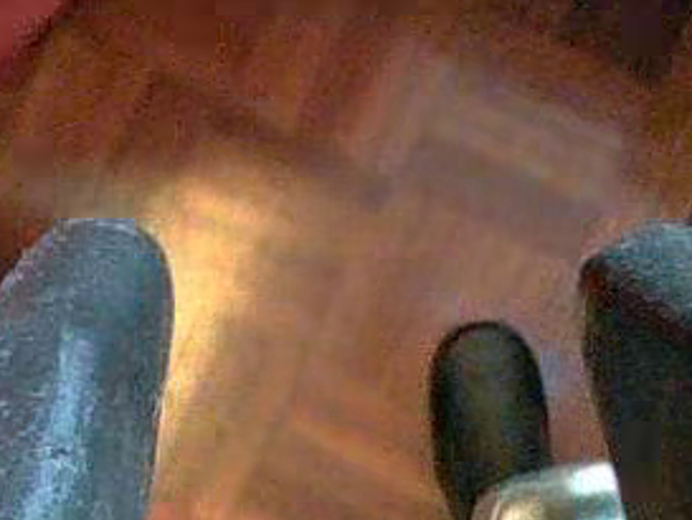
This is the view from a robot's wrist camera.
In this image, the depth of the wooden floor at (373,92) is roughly 68.2 centimeters.
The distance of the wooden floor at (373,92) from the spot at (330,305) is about 14.5 centimeters.
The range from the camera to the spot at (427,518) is 67.4 centimeters.
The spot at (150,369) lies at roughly 8.5 centimeters from the camera.
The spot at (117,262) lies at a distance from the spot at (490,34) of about 61.8 centimeters.
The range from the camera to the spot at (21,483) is 6.0 centimeters.
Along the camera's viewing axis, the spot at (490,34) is 67.8 centimeters out.
